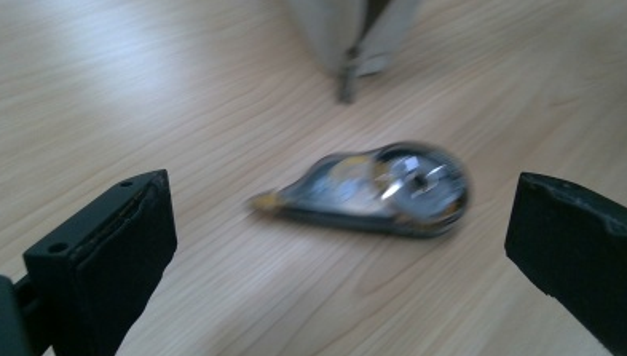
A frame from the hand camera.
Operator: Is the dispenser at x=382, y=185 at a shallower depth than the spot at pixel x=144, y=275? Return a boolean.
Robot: False
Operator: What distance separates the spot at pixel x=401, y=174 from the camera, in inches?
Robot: ~6.3 inches
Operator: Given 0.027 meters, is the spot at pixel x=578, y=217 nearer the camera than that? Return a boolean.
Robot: False
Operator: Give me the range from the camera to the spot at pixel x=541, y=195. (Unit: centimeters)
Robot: ~7.4 centimeters
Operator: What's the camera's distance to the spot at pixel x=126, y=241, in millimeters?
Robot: ~66 millimeters
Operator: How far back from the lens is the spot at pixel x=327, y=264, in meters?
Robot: ~0.147 meters
